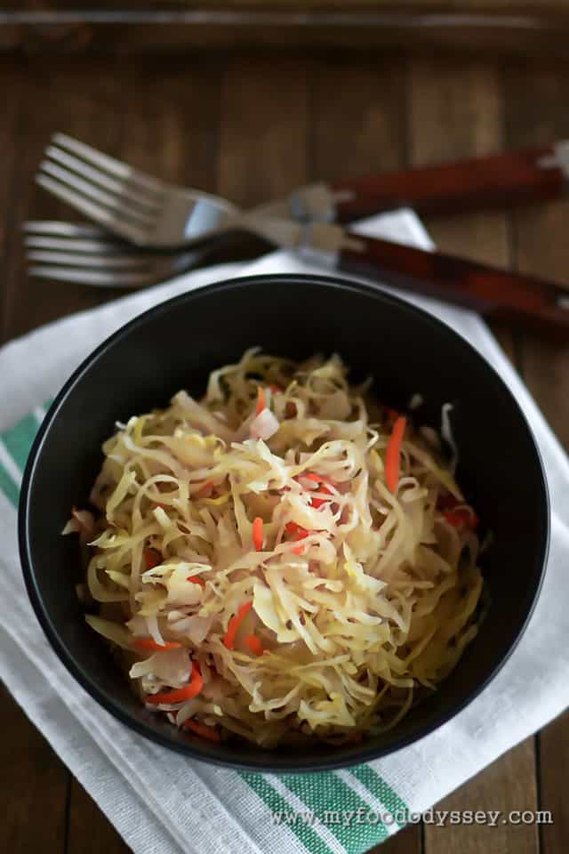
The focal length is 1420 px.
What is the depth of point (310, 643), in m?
0.416
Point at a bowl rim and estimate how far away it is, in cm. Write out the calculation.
Position in the image: (192, 746)
Edge pixels: (242, 277), (274, 771)
Apparent size = sqrt((274 - 242)^2 + (771 - 277)^2) = 495 px
Physical size: about 14.4 cm
Distance = focal length * physical size / apparent size = 1420 * 14.4 / 495 = 41.3 cm
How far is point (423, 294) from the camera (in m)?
0.520
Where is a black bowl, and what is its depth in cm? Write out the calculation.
Position in the image: (286, 332)
Edge pixels: (27, 471), (542, 471)
Apparent size = 542 - 27 = 515 px
Physical size: about 16.2 cm
Distance = focal length * physical size / apparent size = 1420 * 16.2 / 515 = 44.7 cm
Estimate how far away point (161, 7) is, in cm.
57.3
